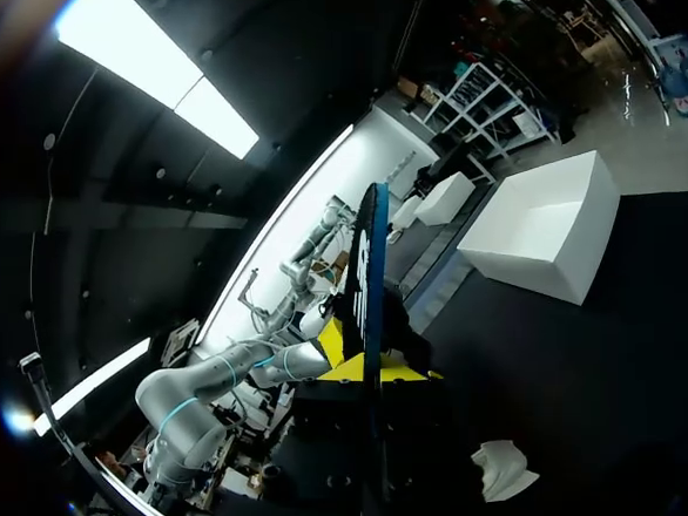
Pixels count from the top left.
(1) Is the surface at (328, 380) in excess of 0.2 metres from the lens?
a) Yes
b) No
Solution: b
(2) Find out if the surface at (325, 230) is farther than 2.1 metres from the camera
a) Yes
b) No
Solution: b
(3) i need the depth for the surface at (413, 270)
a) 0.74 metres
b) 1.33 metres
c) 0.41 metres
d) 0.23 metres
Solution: b
